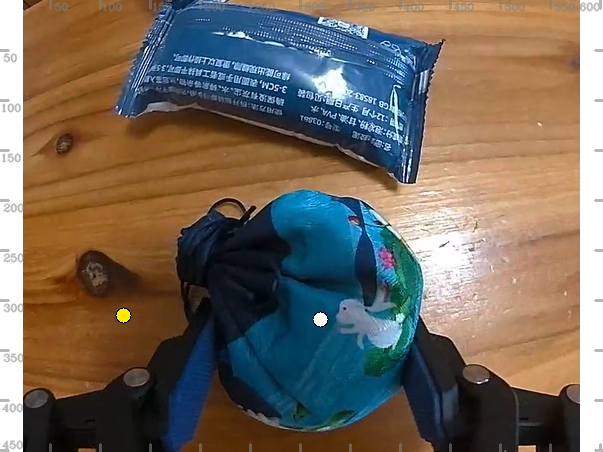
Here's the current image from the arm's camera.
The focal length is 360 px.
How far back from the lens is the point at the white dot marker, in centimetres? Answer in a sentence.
In this image, the depth of the point at the white dot marker is roughly 8.8 centimeters.
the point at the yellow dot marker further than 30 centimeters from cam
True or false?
False.
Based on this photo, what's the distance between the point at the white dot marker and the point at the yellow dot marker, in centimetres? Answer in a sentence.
Measured point to point, the point at the white dot marker and the point at the yellow dot marker are 8.5 centimeters apart.
